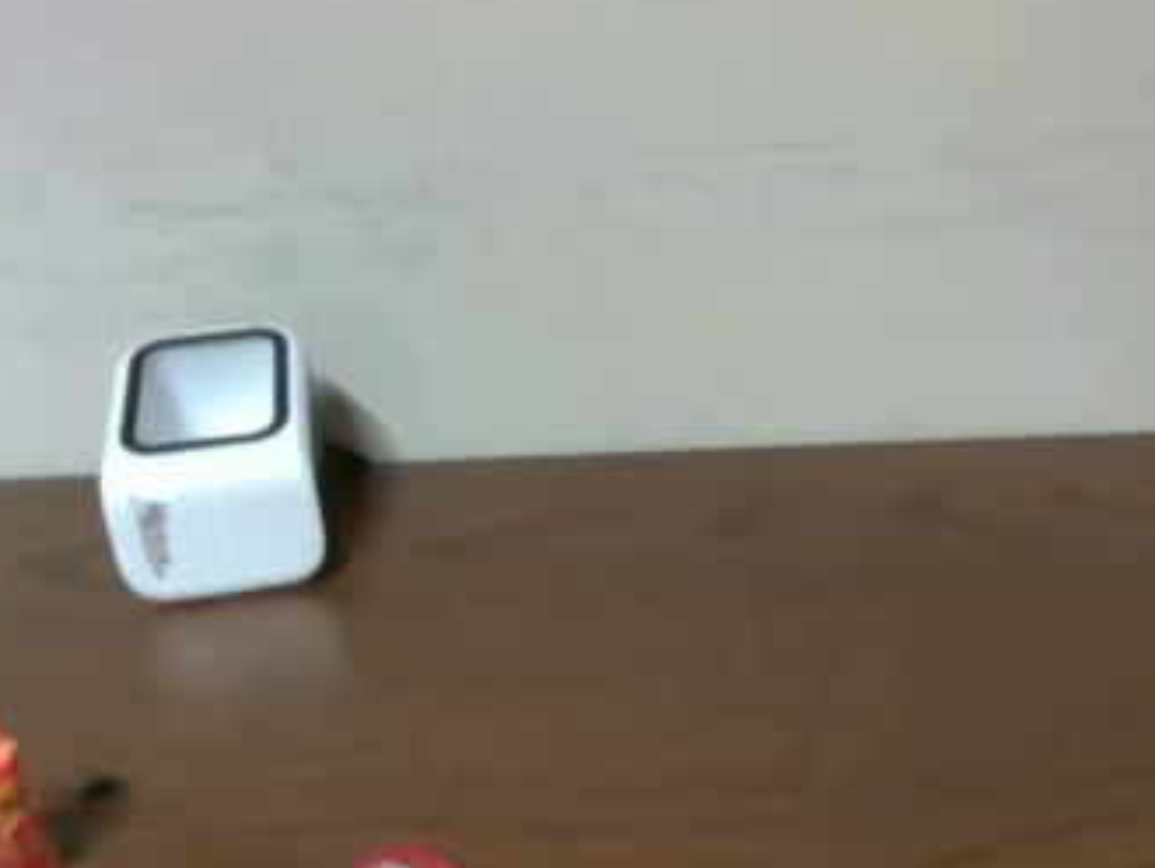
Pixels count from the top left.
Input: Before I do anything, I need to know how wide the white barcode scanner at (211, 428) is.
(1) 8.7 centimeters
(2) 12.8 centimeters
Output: (1) 8.7 centimeters
